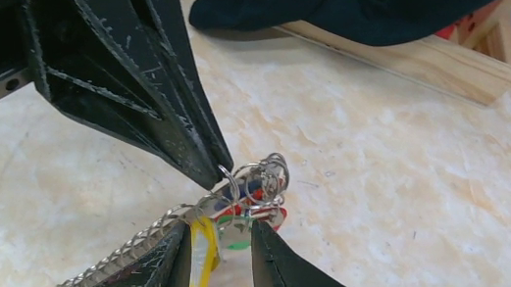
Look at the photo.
[request] What's the depth of the yellow-tagged key at 204,229 in this frame? Measure in cm. Format: JSON
[reply] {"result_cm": 17.0}
[request] Estimate how much forward motion is left before the fingertips come level with the wooden rack at 474,67. Measure in cm. Format: JSON
[reply] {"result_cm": 27.1}
[request] For this frame, decide whether the end effector is aligned with the yellow-tagged key at 204,229 to within 5 centimeters. Format: JSON
[reply] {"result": true}
[request] So is the wooden rack at 474,67 left of the fingers, or right of them? Format: JSON
[reply] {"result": "right"}
